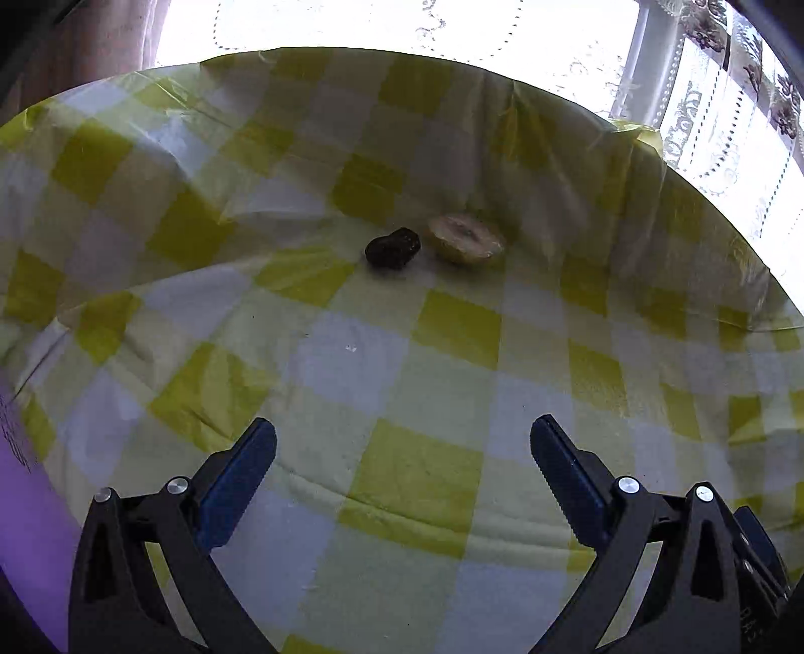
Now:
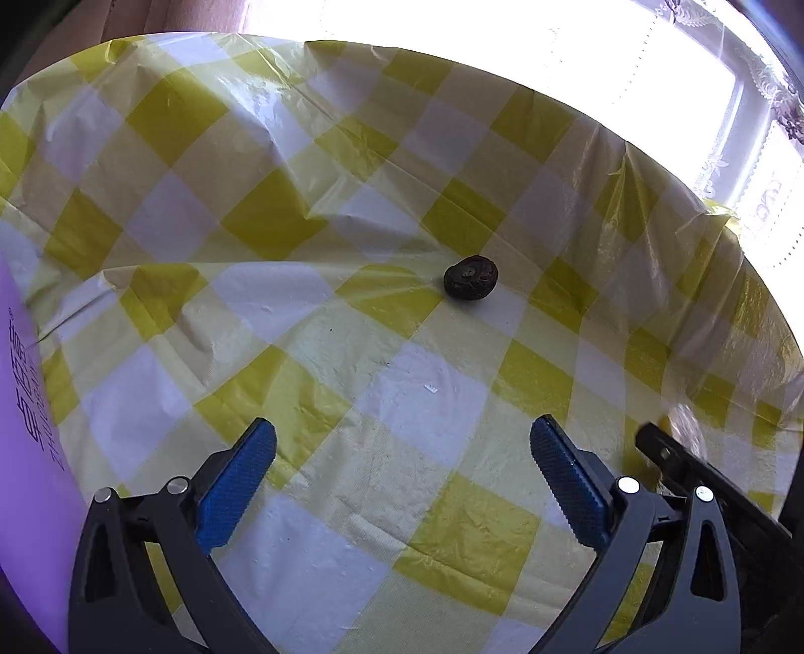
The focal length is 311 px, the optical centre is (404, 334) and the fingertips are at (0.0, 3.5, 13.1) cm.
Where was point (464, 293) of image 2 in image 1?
[386, 261]
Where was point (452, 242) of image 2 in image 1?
[361, 213]
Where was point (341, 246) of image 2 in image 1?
[256, 241]
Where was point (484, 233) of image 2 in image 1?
[390, 197]
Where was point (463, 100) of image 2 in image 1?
[347, 80]
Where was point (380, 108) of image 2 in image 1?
[274, 107]
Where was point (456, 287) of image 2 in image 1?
[377, 257]
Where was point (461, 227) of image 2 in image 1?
[367, 197]
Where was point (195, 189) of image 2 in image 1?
[118, 222]
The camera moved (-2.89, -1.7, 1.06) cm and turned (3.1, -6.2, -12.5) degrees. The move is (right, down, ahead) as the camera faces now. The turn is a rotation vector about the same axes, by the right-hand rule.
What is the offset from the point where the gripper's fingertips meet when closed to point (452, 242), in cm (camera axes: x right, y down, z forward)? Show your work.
Same point in image 1: (361, 213)
Lens distortion: too large to triangulate
Estimated depth ≈ 25.8 cm
Right of the camera ≈ 4.2 cm
Down from the camera ≈ -7.9 cm
Offset = (right, down, depth) - fingertips = (4.2, -7.9, 25.8) - (0.0, 3.5, 13.1) = (4.2, -11.4, 12.7) cm
Is that point where the fingertips would close? no
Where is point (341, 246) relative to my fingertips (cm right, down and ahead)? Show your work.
Same point in image 1: (256, 241)
Lens distortion: too large to triangulate
Estimated depth ≈ 21.6 cm
Right of the camera ≈ -4.6 cm
Down from the camera ≈ -6.4 cm
Offset = (right, down, depth) - fingertips = (-4.6, -6.4, 21.6) - (0.0, 3.5, 13.1) = (-4.6, -9.9, 8.5) cm
Is that point where the fingertips would close? no
